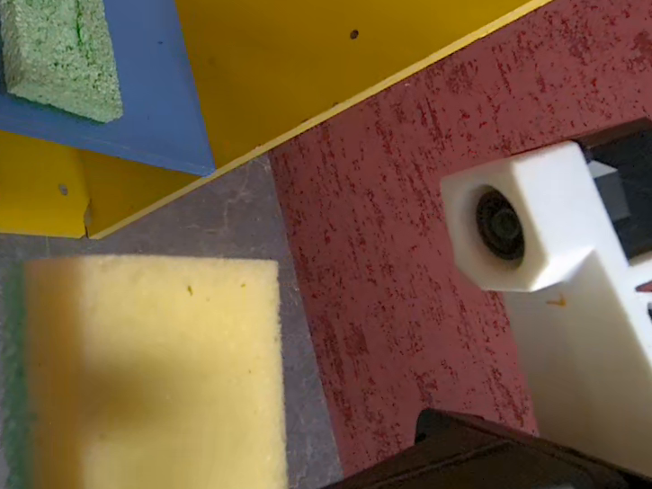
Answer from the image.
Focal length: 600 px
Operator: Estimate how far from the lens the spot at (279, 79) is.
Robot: 42.4 cm
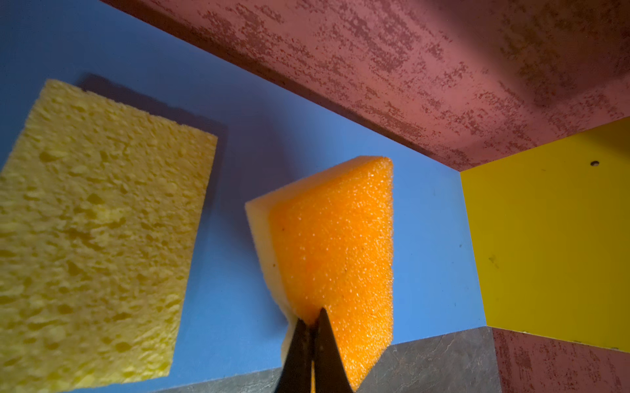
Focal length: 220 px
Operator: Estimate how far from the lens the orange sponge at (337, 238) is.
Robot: 9.0 cm
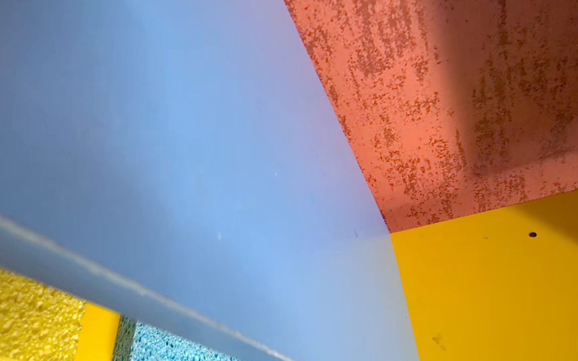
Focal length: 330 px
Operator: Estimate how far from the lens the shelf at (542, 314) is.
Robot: 35.8 cm
